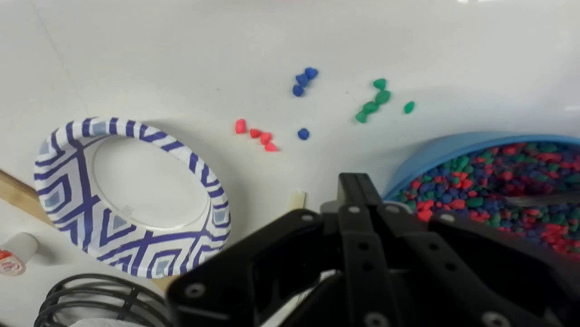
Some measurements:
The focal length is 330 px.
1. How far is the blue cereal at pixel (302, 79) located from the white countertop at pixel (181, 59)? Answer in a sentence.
The distance from the blue cereal at pixel (302, 79) to the white countertop at pixel (181, 59) is 0.084 m.
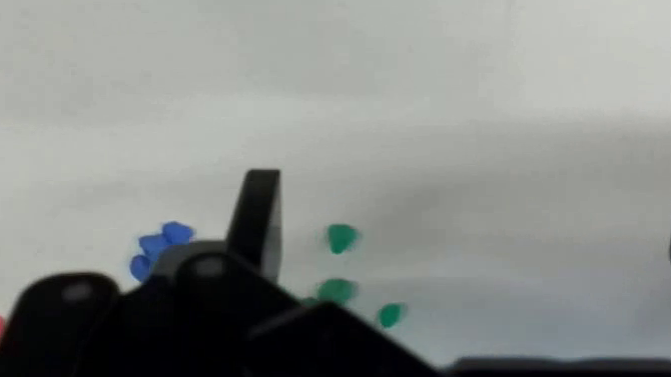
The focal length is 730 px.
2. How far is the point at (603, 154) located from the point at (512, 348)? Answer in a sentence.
The distance from the point at (603, 154) to the point at (512, 348) is 0.075 m.
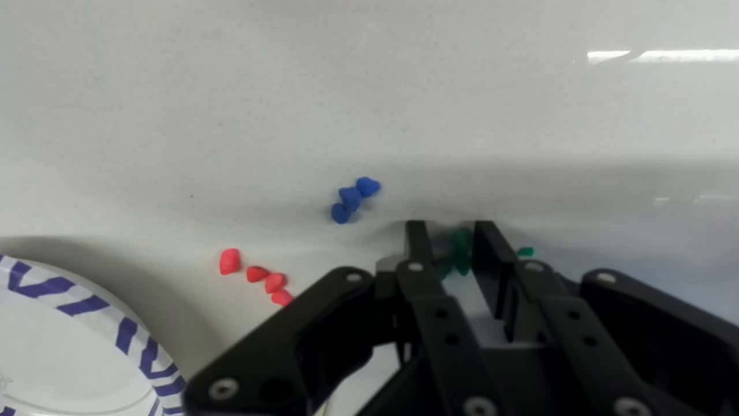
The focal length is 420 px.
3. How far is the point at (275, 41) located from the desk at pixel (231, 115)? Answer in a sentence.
The distance from the point at (275, 41) to the desk at pixel (231, 115) is 0.030 m.
